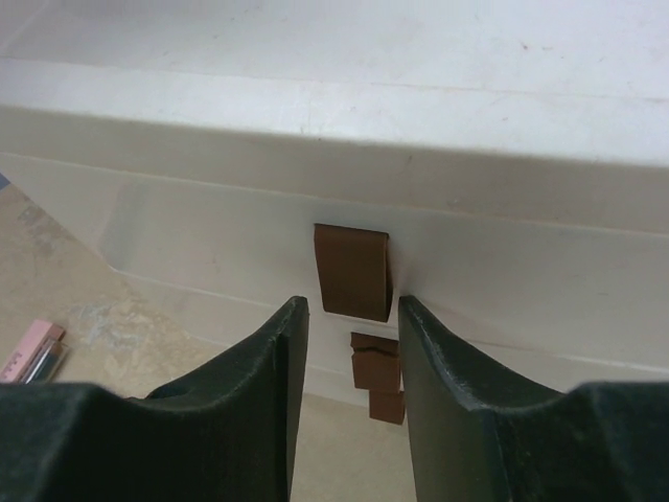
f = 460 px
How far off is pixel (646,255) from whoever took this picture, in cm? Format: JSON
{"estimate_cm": 10.3}

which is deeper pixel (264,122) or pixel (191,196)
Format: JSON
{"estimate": "pixel (191,196)"}

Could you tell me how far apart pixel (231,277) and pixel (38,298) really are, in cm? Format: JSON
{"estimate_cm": 30.8}

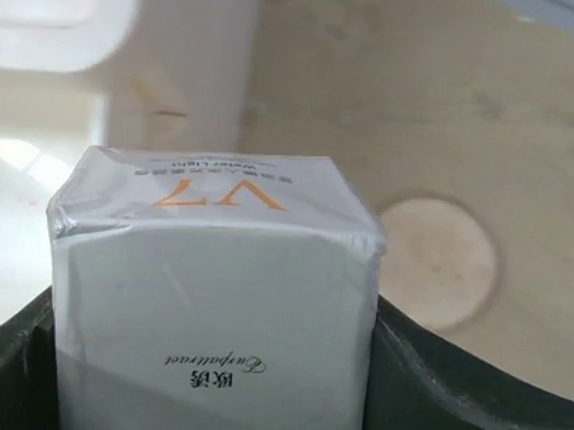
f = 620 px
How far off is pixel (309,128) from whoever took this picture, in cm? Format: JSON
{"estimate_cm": 44.7}

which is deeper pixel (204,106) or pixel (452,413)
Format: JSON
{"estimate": "pixel (204,106)"}

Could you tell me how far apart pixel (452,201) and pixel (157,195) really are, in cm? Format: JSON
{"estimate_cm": 35.5}

